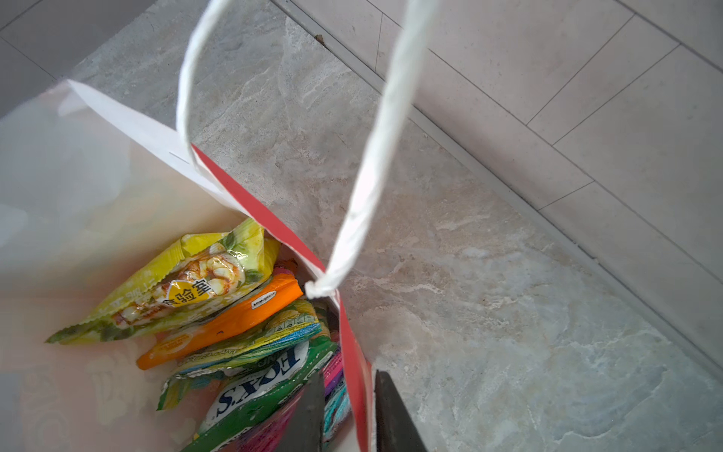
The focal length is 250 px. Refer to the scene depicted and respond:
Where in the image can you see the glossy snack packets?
(234,324)

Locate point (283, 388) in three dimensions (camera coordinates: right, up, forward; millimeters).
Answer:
(-54, -113, 205)

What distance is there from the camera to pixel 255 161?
0.389 meters

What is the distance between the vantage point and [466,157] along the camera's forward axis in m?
0.387

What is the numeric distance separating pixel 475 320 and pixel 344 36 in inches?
17.98

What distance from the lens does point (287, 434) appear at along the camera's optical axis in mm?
68

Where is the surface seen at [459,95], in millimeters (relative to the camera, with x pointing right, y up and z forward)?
(146, 180, 338)

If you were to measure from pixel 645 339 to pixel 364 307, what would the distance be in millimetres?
368

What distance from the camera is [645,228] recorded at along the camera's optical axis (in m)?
0.285

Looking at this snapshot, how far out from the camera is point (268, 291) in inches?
8.02

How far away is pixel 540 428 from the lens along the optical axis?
308mm

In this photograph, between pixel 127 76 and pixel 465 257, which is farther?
pixel 127 76

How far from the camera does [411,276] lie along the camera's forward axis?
0.348m

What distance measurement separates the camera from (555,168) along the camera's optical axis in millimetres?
312

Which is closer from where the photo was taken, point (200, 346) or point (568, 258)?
point (200, 346)

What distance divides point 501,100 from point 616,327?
314 millimetres

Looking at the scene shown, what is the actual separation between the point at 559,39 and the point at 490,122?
0.354ft

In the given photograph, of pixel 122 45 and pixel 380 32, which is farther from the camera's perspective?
pixel 122 45
